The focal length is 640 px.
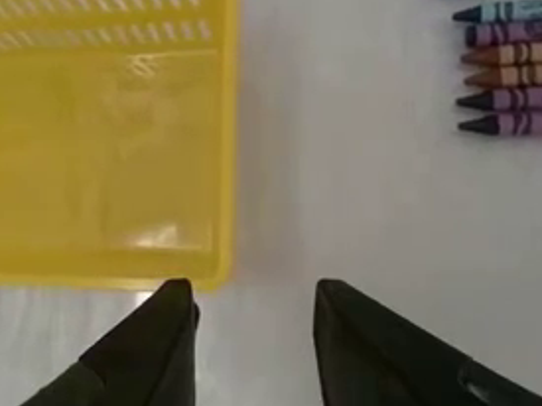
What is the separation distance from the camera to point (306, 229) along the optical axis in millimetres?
253

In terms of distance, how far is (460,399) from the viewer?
0.068 meters

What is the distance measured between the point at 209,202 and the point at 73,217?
5.8 cm

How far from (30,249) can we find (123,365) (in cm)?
20.4

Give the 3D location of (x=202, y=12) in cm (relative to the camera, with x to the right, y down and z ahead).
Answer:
(-2.7, -7.3, 24.5)

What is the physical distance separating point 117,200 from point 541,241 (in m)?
0.163

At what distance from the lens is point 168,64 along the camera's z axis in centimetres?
26.9

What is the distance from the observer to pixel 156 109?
0.873ft

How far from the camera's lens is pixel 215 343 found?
0.809 feet

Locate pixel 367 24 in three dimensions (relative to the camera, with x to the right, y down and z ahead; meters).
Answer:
(0.038, -0.073, 0.267)

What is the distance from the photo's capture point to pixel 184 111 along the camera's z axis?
0.265 m

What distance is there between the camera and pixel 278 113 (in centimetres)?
26.3

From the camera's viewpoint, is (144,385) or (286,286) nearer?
(144,385)

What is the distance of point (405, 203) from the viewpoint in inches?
9.95

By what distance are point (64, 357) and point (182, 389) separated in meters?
0.186

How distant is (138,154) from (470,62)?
0.136m

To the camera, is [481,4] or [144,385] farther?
[481,4]

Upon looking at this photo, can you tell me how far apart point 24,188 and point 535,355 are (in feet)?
0.686

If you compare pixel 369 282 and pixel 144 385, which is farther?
pixel 369 282

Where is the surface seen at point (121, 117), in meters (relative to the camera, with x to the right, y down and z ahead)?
(-0.064, -0.037, 0.266)

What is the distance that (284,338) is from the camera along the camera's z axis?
24.5 cm
